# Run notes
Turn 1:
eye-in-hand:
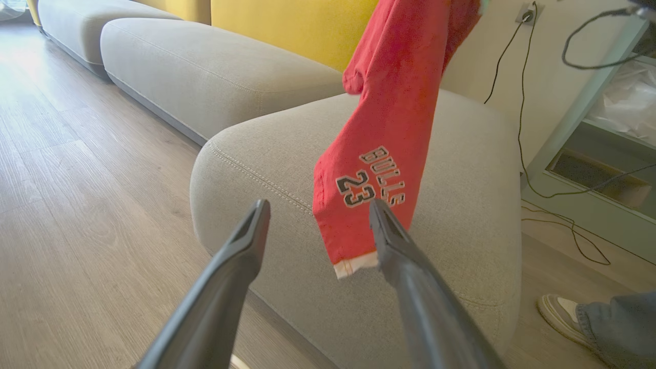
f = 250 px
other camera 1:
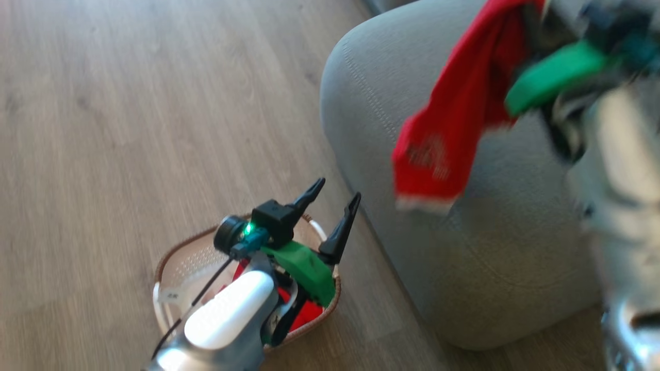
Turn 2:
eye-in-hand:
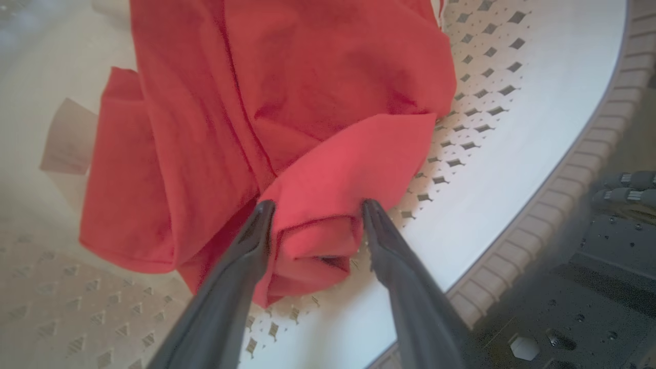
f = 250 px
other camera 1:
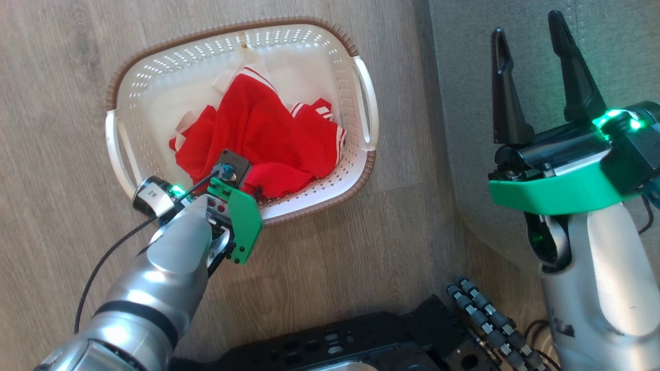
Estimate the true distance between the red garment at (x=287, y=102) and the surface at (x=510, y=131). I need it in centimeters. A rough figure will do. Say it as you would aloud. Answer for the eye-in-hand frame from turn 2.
twelve centimetres

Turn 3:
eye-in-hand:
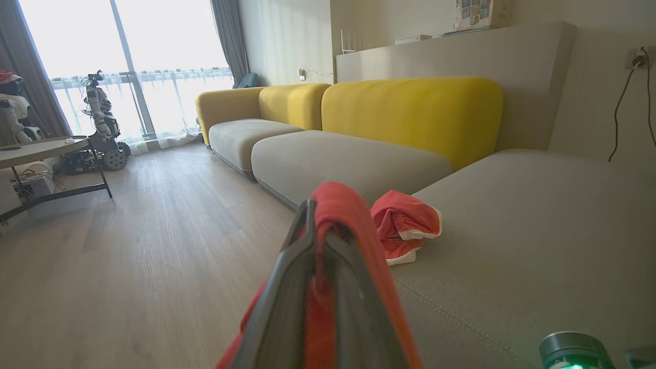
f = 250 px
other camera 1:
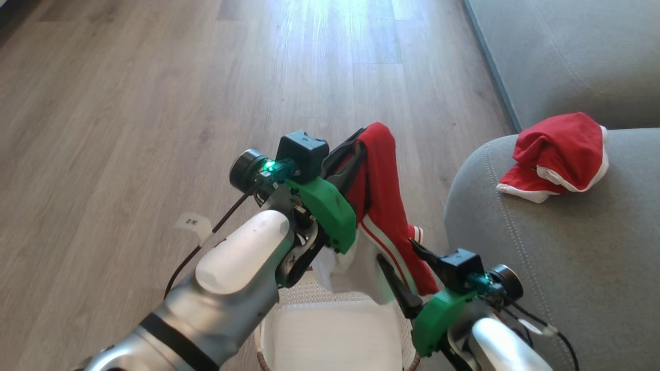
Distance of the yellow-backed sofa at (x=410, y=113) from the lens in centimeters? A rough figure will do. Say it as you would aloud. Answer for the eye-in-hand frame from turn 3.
one hundred twenty-nine centimetres

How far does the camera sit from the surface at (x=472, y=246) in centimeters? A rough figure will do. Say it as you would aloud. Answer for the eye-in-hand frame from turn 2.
eleven centimetres

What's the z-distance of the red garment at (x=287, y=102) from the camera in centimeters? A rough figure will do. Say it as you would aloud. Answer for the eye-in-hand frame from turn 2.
thirteen centimetres

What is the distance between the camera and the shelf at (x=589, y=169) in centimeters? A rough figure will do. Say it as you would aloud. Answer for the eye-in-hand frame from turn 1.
one hundred seven centimetres

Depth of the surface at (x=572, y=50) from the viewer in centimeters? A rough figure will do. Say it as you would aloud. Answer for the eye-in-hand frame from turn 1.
ninety-five centimetres

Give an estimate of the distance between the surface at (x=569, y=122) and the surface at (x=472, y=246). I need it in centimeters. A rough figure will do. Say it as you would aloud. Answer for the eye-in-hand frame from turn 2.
eight centimetres

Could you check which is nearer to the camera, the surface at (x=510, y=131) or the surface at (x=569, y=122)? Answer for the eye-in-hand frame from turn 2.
the surface at (x=569, y=122)

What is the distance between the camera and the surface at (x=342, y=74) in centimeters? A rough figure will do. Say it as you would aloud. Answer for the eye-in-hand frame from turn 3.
two hundred twelve centimetres

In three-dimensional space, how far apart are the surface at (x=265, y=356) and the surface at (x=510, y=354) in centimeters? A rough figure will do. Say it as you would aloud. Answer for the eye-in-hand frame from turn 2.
twenty-eight centimetres

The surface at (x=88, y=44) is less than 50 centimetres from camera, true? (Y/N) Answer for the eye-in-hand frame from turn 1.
N

